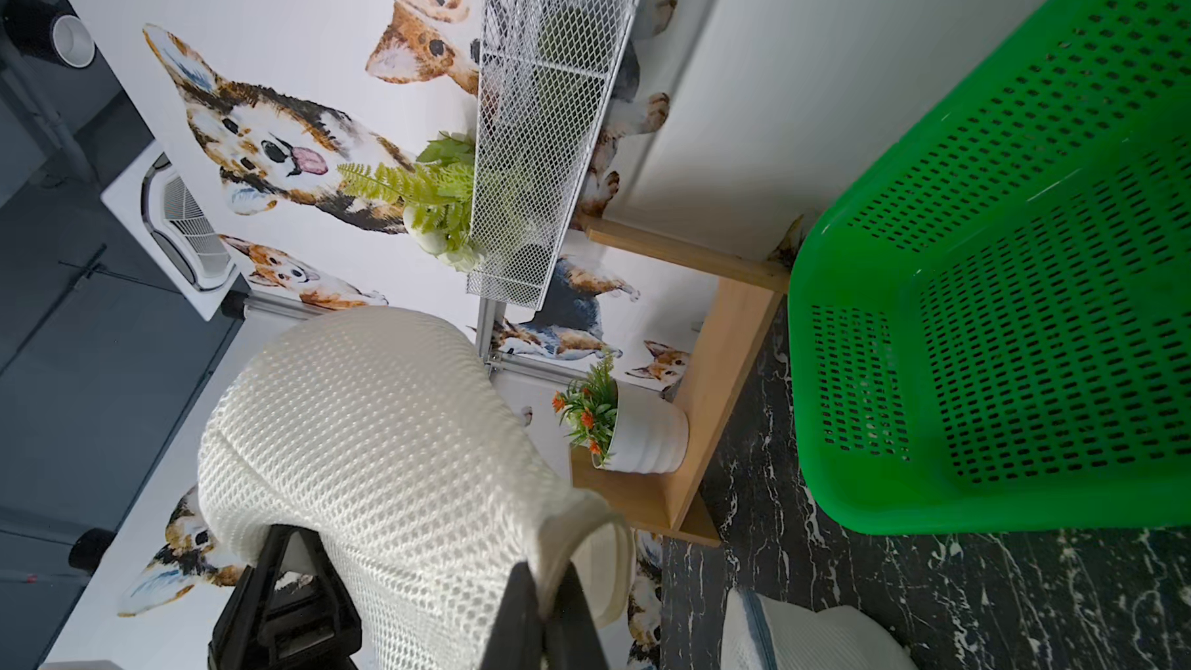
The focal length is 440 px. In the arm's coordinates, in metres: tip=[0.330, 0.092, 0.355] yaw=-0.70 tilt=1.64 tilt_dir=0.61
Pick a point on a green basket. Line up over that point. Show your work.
Green basket: at (993, 275)
Spot straight below the gripper: right of the image
Offset right in the image ≈ 0.134 m (measured in the arm's xy plane; from this camera angle, the point appears left of the landing spot)
Offset up in the image ≈ 0.266 m
Image right, in the arm's axes = (cos(yaw), sin(yaw)) = (cos(-0.70), sin(-0.70)) = (0.765, -0.644)
Image up, in the arm's axes = (-sin(yaw), cos(yaw)) = (0.644, 0.765)
Move = offset right * image right + offset up * image up = 0.134 * (0.765, -0.644) + 0.266 * (0.644, 0.765) = (0.274, 0.117) m
Target = tip + move = (0.330, 0.092) + (0.274, 0.117) = (0.604, 0.209) m
Distance to move = sqrt(0.274^2 + 0.117^2) = 0.298 m
Lined up before moving (within 0.02 m)? 0.298 >= 0.02, so no
